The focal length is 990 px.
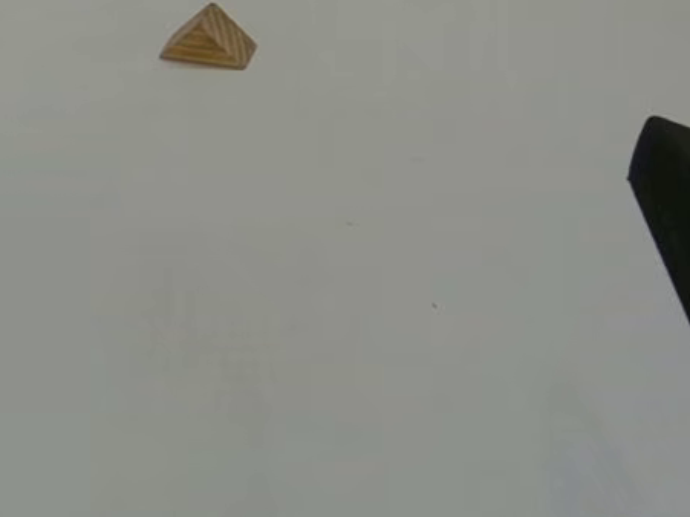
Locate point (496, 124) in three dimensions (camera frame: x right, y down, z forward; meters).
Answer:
(0.070, -0.064, 0.480)

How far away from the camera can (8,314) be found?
38.1 centimetres

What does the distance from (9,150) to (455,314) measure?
0.222m

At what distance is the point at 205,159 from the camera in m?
0.454

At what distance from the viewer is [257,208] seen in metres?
0.431

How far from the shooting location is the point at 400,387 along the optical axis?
14.41 inches

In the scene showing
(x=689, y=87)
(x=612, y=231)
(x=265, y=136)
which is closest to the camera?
(x=612, y=231)

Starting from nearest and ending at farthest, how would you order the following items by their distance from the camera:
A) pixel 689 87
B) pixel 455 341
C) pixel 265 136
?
pixel 455 341, pixel 265 136, pixel 689 87

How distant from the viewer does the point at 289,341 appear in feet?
1.242

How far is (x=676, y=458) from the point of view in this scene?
1.154ft

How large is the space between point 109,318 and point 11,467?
7.2 cm

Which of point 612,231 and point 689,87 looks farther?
point 689,87

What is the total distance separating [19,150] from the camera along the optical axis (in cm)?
45.3

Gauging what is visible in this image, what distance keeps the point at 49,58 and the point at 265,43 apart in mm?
117

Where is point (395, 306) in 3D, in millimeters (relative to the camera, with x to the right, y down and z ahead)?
(18, 18, 394)

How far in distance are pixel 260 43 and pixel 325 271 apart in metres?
0.173

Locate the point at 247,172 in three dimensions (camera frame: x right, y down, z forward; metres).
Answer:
(-0.046, -0.040, 0.448)

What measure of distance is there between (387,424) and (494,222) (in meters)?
0.116

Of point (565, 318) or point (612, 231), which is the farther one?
point (612, 231)

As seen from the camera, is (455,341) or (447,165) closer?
(455,341)

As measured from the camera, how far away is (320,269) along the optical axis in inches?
15.99

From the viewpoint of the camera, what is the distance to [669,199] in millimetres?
124

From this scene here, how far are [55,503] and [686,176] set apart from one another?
0.856 feet
